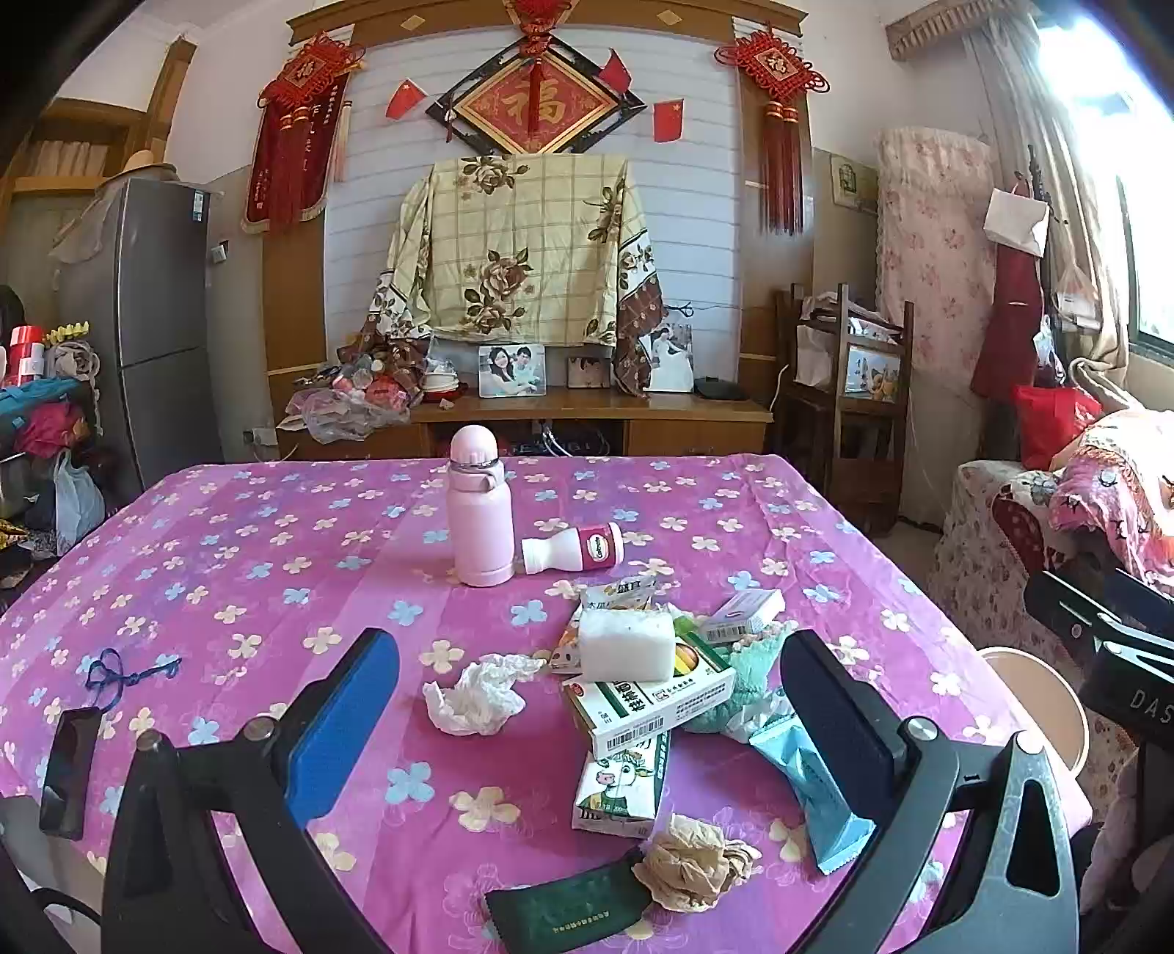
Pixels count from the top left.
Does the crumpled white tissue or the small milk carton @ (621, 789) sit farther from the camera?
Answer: The crumpled white tissue is further.
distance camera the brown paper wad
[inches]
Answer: The depth is 6.9 in.
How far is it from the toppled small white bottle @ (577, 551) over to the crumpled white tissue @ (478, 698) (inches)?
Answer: My estimate is 8.8 in.
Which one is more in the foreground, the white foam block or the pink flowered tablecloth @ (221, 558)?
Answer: The white foam block is in front.
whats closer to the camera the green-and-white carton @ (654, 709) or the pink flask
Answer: The green-and-white carton is the nearer one.
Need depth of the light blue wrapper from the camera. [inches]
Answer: 8.8 in or so.
